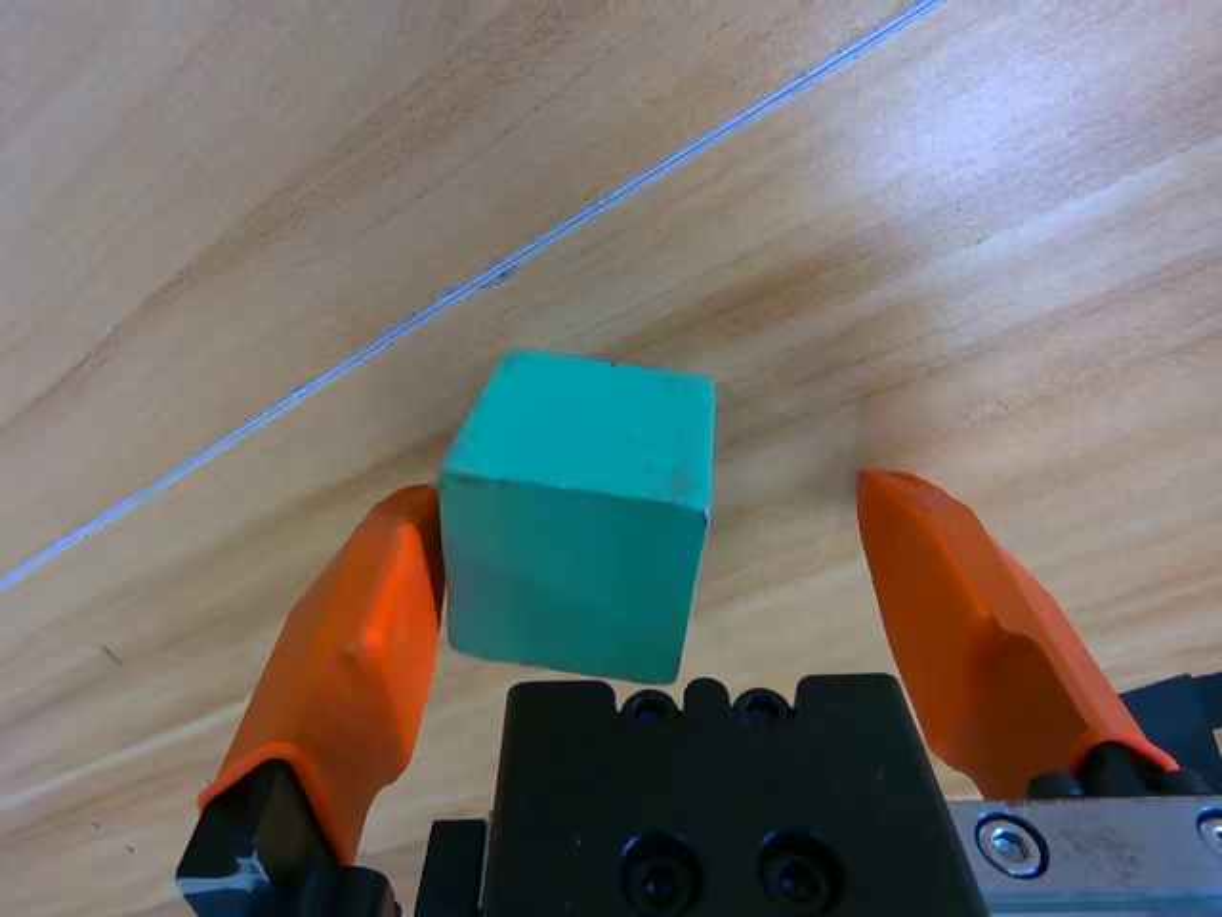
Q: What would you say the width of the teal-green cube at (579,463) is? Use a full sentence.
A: Side to side, the width of the teal-green cube at (579,463) is about 3.9 cm.
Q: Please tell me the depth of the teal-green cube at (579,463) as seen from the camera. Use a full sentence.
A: The distance between the lens and the teal-green cube at (579,463) is 11.3 cm.
